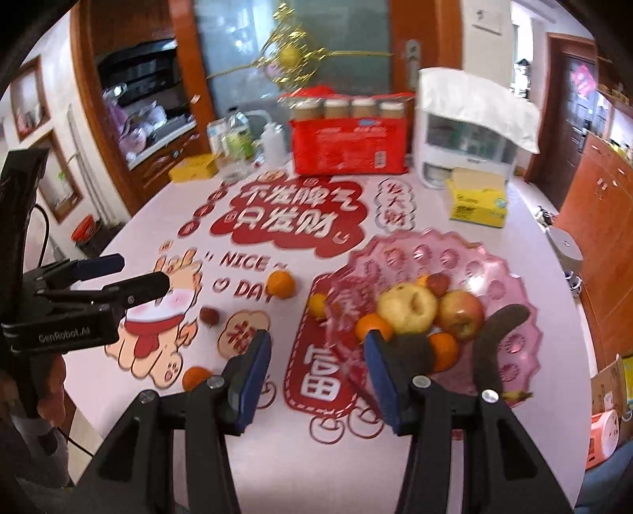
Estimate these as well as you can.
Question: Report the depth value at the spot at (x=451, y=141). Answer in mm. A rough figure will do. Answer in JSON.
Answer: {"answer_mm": 410}

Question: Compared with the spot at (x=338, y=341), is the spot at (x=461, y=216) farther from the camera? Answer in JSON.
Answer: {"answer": true}

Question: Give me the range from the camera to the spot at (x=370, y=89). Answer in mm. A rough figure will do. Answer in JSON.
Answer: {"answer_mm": 541}

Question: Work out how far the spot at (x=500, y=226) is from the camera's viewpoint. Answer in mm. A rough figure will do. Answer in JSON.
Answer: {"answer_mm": 402}

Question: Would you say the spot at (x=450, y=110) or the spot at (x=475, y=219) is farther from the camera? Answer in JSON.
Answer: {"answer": "spot at (x=475, y=219)"}

